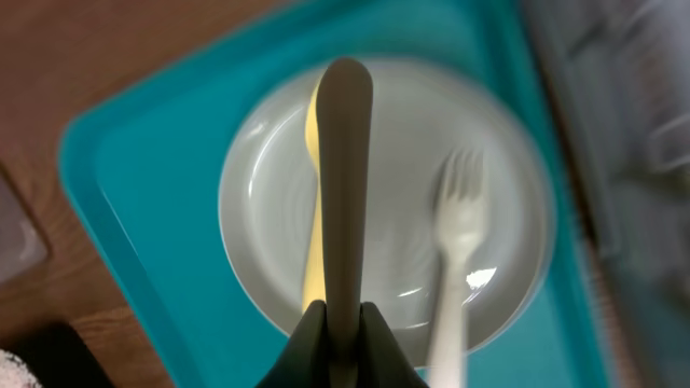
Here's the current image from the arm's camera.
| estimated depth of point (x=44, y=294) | 30.8 centimeters |
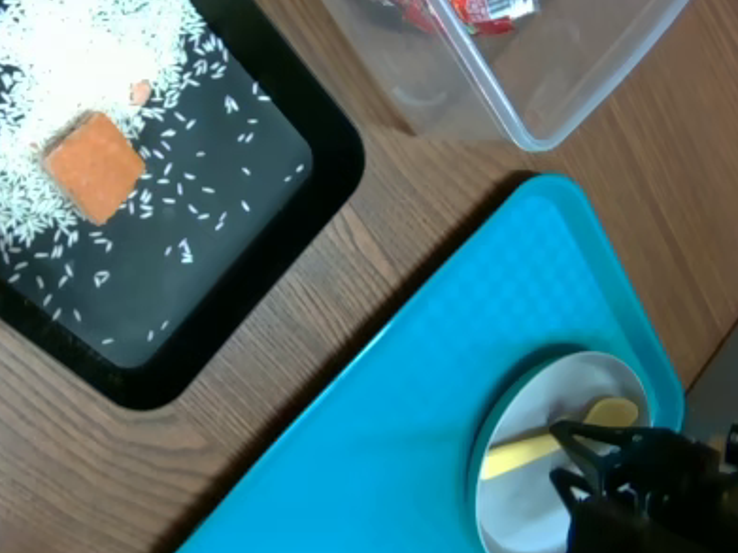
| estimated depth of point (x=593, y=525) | 9.4 centimeters |
